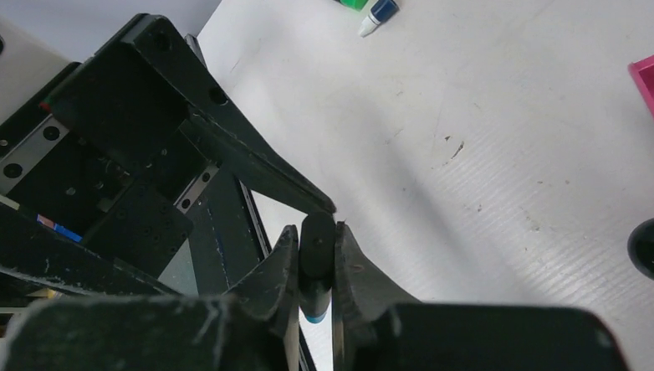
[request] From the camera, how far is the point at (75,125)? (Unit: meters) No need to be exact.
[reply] Roughly 0.15 meters from the viewpoint.
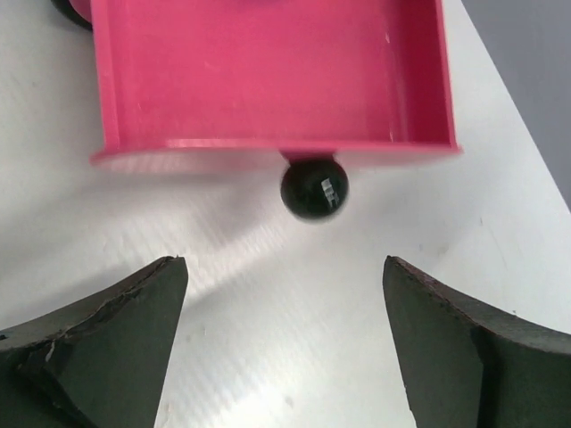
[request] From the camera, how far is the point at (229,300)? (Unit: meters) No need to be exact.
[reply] Roughly 0.22 meters from the viewpoint.
